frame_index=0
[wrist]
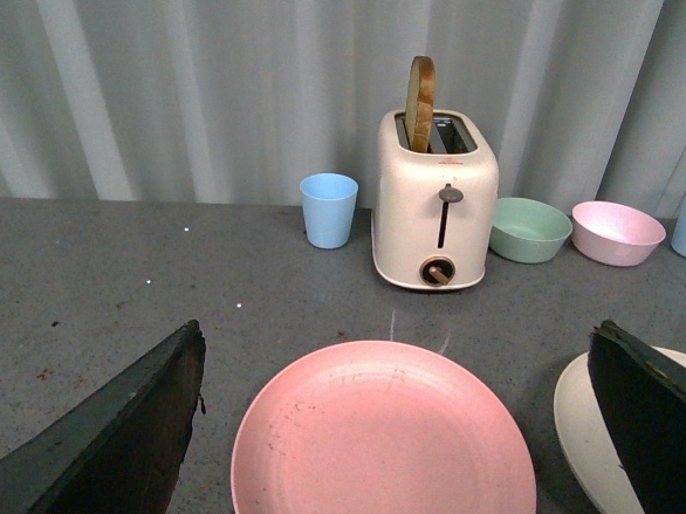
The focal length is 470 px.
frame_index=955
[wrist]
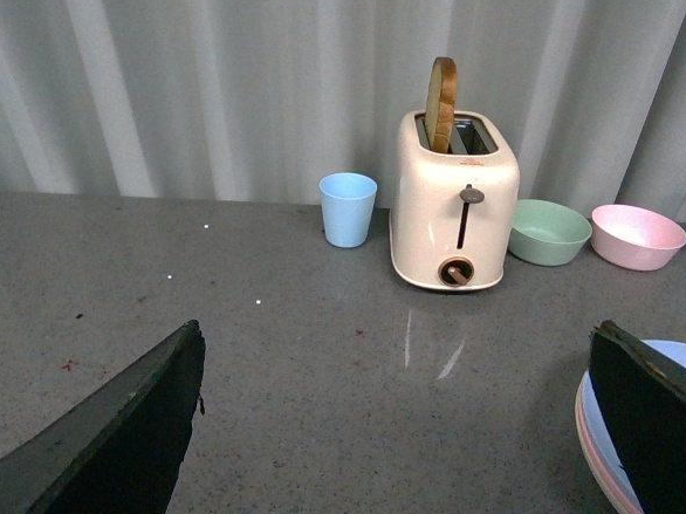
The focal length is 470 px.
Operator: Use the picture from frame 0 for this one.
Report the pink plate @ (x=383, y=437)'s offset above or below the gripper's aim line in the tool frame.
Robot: Around 27.8 cm down, I think.
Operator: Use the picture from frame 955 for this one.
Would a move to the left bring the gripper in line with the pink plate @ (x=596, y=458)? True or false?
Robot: false
